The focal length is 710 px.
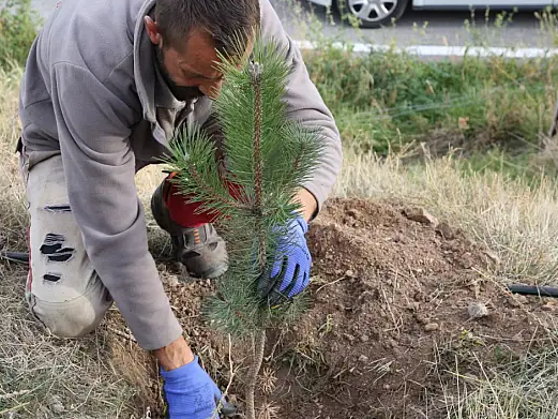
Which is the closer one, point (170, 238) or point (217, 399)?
point (217, 399)

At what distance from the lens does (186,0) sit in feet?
5.78

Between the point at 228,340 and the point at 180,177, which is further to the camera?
the point at 228,340

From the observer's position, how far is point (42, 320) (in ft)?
8.21

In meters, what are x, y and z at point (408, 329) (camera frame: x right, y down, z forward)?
(0.46, 0.43, 2.56)

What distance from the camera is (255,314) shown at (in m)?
2.04

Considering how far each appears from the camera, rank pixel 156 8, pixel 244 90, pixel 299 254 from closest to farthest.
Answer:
pixel 244 90, pixel 156 8, pixel 299 254

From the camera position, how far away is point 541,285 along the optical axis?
274 cm

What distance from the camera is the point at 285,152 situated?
66.4 inches

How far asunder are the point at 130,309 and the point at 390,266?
105 centimetres

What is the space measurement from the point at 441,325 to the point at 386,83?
11.1ft

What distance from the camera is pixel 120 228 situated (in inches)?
85.8

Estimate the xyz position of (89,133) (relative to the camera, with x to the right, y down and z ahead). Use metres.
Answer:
(-0.56, -0.22, 2.05)

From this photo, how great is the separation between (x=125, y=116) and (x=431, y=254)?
137 centimetres

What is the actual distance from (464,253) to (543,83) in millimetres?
3243

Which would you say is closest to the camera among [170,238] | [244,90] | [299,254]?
[244,90]

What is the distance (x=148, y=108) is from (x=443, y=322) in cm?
129

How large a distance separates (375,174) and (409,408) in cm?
157

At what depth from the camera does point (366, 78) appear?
5.45 meters

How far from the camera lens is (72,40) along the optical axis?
2.06m

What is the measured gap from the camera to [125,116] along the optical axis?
7.04 ft

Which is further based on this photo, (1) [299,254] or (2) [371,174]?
(2) [371,174]

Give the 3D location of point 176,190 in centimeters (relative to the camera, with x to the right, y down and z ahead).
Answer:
(-41, -8, 282)
